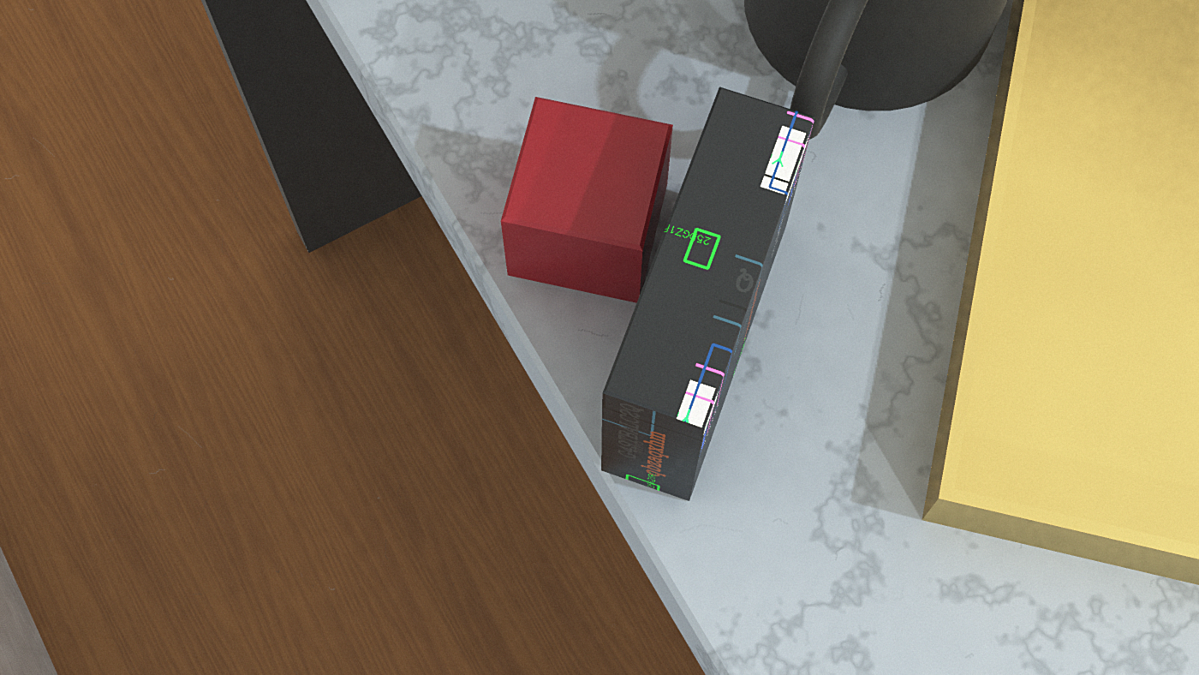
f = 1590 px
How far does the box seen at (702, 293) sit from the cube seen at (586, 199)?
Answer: 2.4 in.
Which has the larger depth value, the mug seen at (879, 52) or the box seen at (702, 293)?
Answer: The mug.
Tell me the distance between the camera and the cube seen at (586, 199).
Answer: 18.3 in.
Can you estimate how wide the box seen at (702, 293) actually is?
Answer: 1.2 in.
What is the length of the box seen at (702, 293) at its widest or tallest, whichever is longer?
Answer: 4.6 in.
